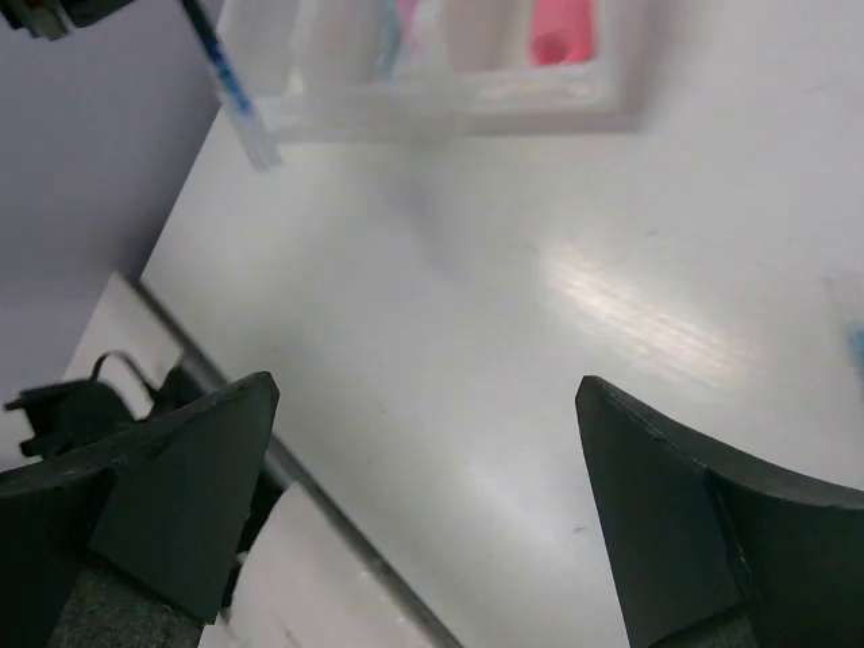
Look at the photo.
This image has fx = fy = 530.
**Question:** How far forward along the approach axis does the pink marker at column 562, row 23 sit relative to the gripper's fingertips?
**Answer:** ~26.6 centimeters

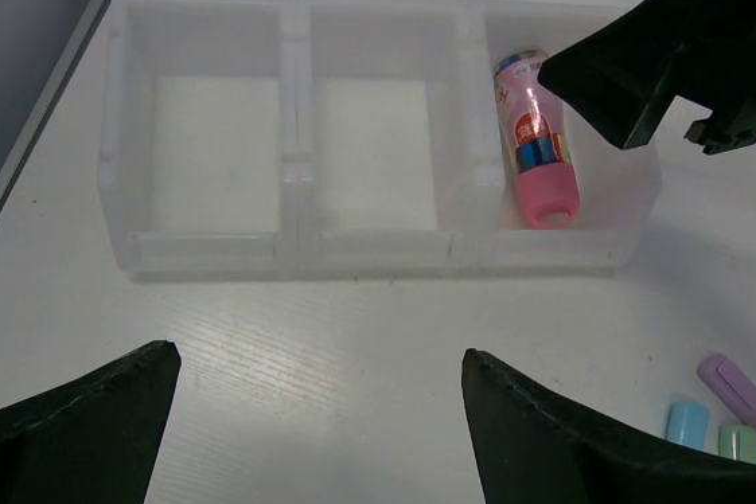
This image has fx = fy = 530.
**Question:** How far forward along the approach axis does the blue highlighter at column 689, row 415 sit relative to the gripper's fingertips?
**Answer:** ~9.6 centimeters

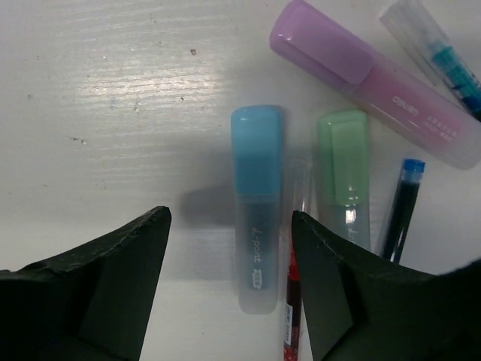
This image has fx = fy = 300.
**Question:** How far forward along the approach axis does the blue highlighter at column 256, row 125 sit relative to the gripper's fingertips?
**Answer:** ~2.6 centimeters

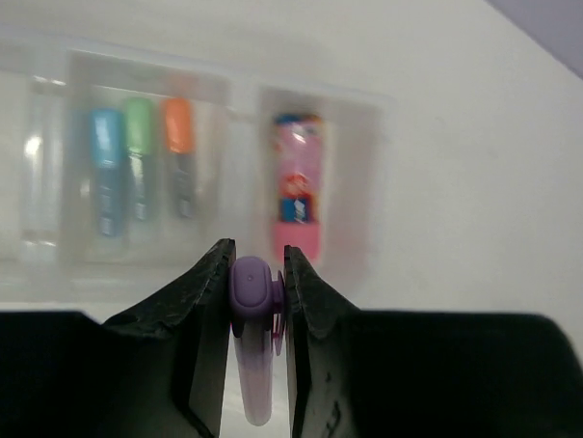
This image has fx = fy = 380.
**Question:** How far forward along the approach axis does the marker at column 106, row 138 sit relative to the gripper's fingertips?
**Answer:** ~13.9 centimeters

